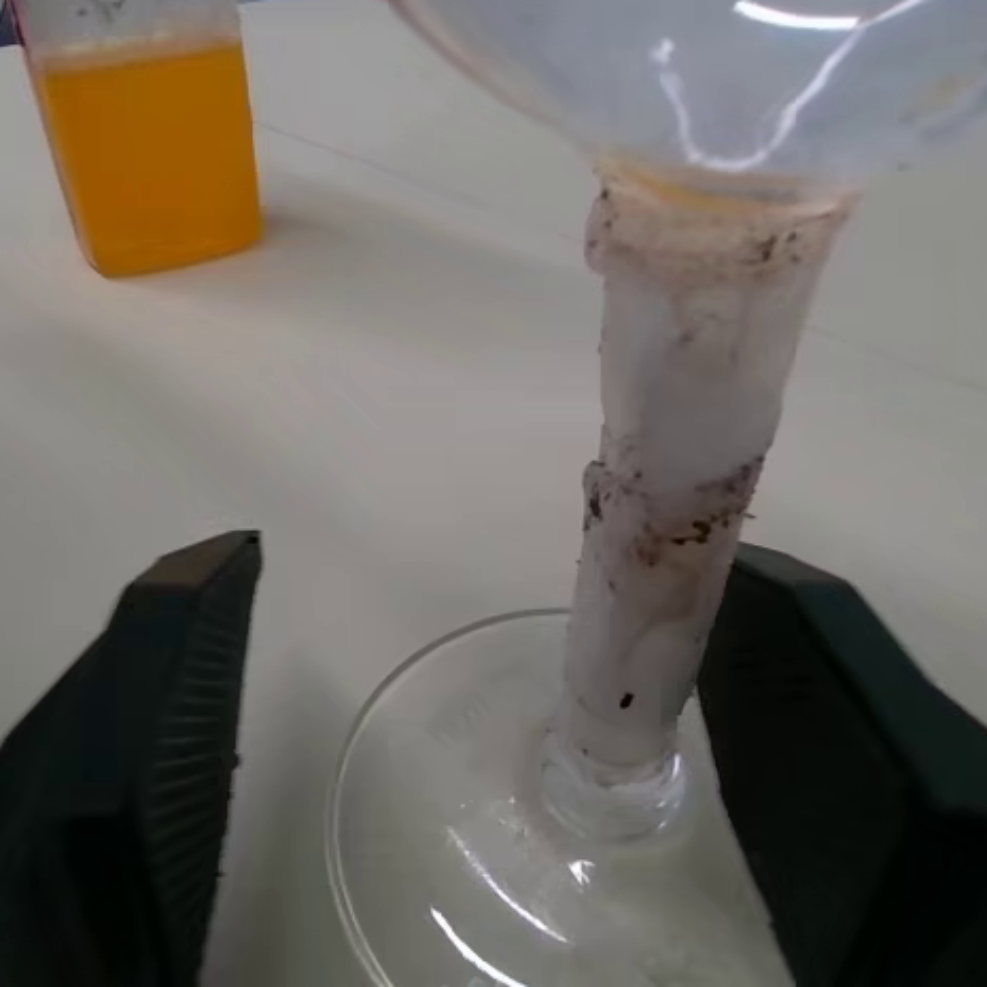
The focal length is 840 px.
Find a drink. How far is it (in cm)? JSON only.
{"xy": [145, 117], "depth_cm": 23.1}
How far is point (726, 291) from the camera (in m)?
0.058
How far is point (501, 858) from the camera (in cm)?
10.0
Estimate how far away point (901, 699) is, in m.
0.065
